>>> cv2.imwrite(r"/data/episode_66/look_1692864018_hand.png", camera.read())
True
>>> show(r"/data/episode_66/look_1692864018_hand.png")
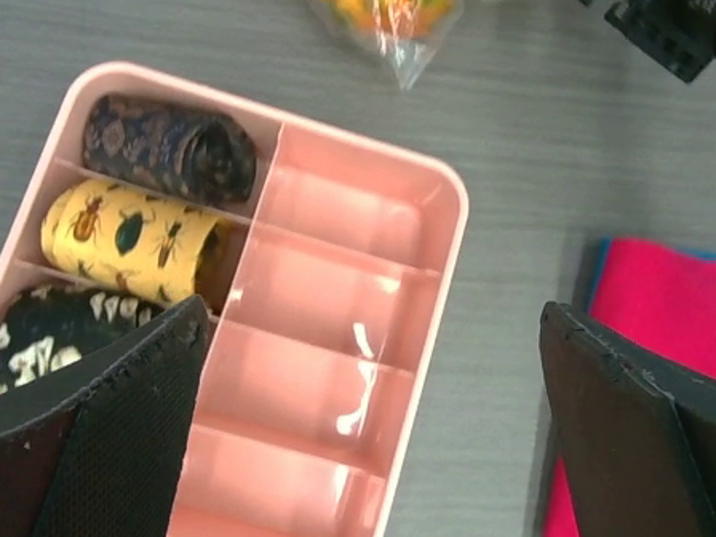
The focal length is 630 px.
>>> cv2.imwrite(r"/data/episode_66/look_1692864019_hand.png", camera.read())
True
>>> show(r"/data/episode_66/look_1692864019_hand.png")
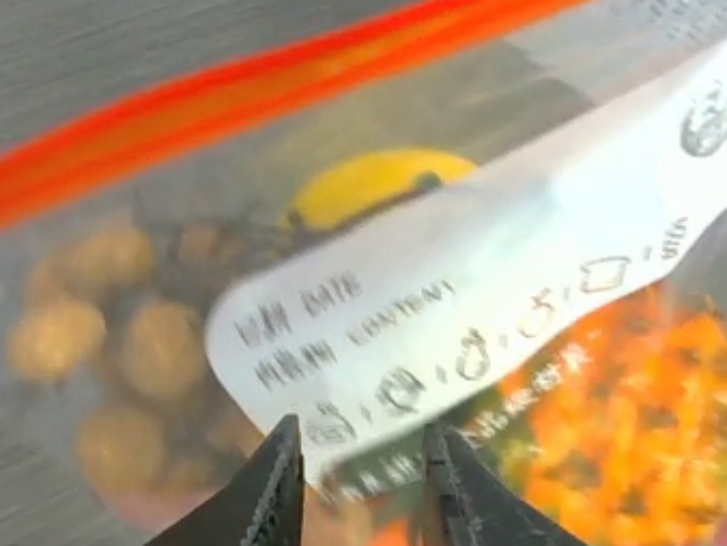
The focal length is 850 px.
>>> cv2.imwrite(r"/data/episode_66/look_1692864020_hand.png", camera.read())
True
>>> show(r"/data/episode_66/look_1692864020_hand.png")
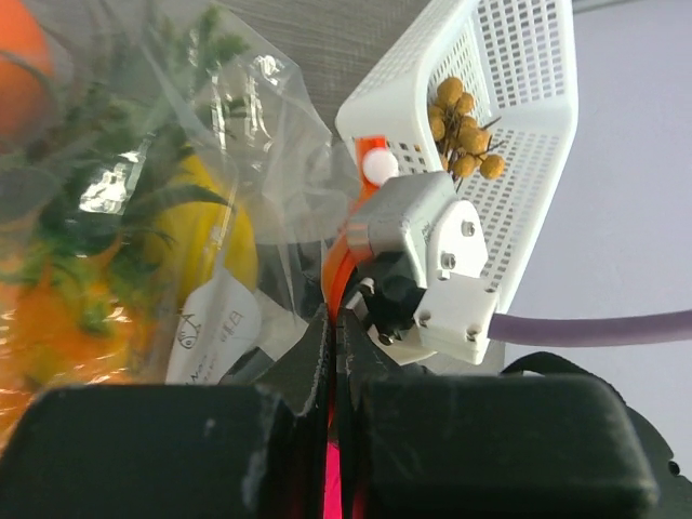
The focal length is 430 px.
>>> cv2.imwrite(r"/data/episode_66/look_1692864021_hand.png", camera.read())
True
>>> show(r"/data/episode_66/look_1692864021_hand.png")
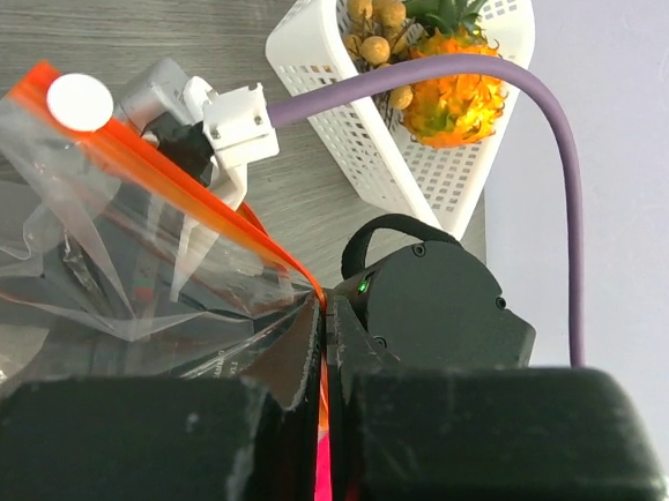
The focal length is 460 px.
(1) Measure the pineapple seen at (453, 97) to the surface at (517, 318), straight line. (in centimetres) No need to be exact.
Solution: 30
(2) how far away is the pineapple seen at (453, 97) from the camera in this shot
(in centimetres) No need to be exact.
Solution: 41
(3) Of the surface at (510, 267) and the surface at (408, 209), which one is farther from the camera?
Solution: surface at (510, 267)
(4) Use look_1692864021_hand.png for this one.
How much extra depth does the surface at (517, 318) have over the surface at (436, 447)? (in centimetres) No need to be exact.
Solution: 13
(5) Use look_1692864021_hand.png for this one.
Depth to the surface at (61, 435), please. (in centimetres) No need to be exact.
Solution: 3
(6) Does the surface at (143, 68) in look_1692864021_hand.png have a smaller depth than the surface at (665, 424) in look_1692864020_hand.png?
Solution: yes
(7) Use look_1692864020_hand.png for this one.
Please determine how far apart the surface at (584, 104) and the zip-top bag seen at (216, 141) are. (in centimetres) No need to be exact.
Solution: 62
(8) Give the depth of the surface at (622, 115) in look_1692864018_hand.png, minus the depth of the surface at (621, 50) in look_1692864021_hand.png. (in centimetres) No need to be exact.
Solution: -15
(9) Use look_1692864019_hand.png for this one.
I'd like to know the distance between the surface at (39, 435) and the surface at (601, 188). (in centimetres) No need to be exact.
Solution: 28
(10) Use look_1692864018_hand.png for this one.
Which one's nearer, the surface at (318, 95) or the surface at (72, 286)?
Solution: surface at (72, 286)
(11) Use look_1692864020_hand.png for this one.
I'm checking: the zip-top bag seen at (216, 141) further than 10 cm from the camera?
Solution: yes
